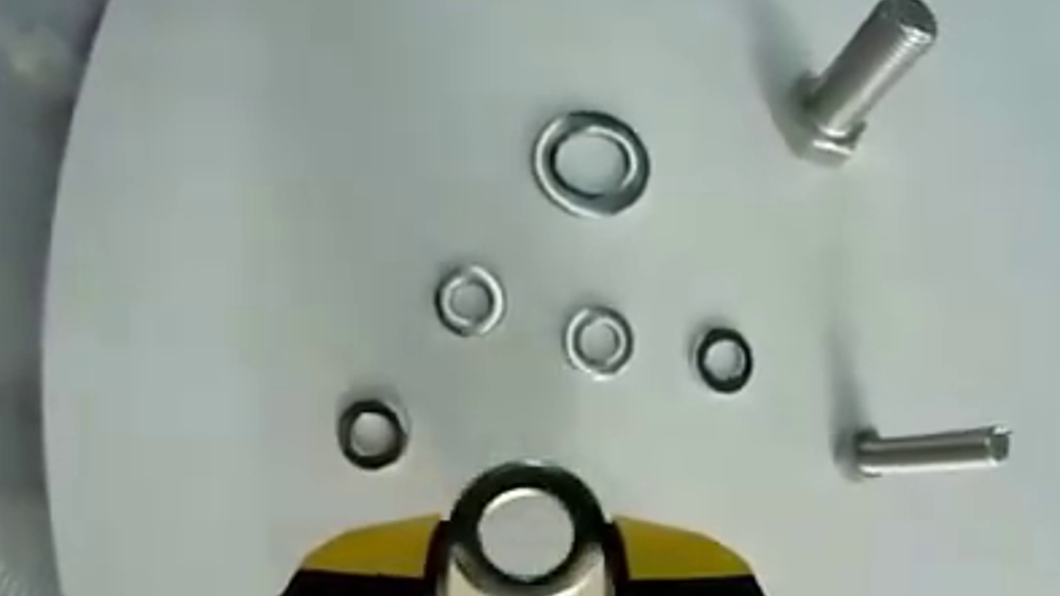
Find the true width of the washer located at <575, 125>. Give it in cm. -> 3.6 centimetres
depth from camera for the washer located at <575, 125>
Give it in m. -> 0.178 metres
